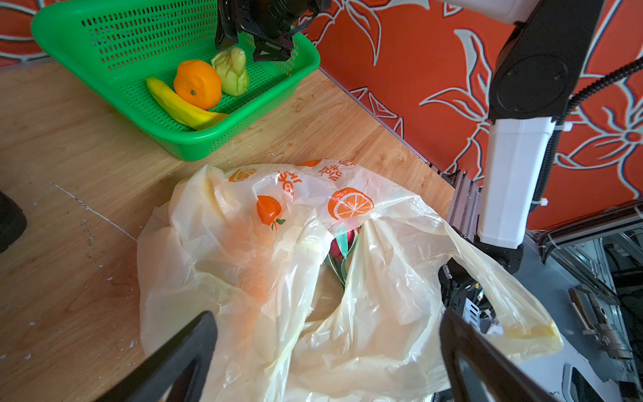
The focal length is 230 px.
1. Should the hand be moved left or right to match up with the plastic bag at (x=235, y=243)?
left
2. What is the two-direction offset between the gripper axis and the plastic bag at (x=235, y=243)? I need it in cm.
9.8 centimetres left, then 6.9 centimetres down
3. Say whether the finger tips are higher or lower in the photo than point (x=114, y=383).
higher
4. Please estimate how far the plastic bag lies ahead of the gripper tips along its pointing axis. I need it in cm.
approx. 13.8 centimetres
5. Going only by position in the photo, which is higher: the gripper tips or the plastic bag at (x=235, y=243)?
the plastic bag at (x=235, y=243)
